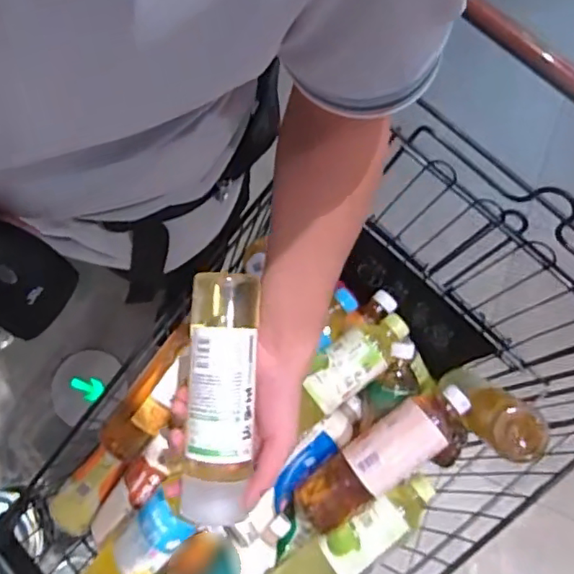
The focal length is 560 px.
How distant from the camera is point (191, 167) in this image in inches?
15.47

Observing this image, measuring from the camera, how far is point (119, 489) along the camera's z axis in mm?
714

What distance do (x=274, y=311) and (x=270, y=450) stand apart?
11.4 centimetres

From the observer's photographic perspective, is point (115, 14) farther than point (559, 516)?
No

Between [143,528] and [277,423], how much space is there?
0.27 meters

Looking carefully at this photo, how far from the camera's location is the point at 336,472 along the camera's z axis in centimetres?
69.9

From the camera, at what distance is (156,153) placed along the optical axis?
0.35 metres

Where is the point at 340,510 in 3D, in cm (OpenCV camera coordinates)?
(5.6, 25.1, 69.1)

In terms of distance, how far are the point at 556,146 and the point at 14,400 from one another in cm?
167.1

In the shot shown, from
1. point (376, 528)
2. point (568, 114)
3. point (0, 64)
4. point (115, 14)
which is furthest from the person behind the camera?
point (568, 114)

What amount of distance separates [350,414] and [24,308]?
19.14 inches

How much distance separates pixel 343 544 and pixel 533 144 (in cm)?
137.8

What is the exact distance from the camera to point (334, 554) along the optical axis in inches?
26.63

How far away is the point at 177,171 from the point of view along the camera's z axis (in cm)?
38.7

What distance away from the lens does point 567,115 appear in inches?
68.55

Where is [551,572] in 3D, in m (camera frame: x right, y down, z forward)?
(0.569, 0.619, 1.404)

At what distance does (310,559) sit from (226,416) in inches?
14.28

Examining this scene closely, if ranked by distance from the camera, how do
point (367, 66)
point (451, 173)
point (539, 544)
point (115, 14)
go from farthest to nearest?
point (539, 544) > point (451, 173) > point (367, 66) > point (115, 14)

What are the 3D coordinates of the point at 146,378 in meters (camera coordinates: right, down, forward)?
(-0.169, 0.107, 0.668)

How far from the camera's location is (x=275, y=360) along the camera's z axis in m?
0.50

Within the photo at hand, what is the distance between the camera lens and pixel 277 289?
497 millimetres

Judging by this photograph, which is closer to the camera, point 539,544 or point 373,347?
point 373,347

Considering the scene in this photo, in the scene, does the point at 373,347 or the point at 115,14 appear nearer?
the point at 115,14
